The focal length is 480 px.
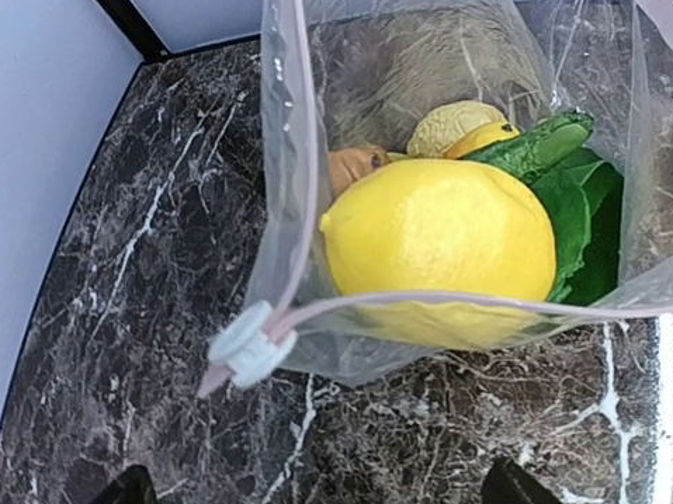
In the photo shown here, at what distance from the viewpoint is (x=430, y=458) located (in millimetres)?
309

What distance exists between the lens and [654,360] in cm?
28.2

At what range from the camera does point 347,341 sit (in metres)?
0.365

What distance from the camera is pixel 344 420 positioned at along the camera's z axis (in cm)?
34.0

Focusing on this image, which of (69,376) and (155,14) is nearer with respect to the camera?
(69,376)

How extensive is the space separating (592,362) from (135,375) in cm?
38.5

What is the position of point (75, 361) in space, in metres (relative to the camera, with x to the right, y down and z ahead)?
(-0.272, 0.117, 0.446)

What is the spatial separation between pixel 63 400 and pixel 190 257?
20.7 centimetres

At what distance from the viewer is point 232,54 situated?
583 mm

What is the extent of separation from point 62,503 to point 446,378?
38.2 cm

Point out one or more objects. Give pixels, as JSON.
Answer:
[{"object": "yellow lemon", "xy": [443, 233]}]

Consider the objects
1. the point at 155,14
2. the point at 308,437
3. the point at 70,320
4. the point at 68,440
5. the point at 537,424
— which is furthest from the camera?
the point at 155,14

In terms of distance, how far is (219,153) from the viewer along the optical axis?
1.653 feet

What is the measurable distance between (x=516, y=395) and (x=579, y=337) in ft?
0.200

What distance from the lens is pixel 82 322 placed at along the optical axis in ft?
1.528

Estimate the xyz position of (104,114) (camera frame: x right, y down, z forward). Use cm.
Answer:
(-33.8, -20.1, 63.0)

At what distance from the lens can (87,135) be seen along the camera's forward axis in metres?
0.602

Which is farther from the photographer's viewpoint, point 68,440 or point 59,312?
point 59,312
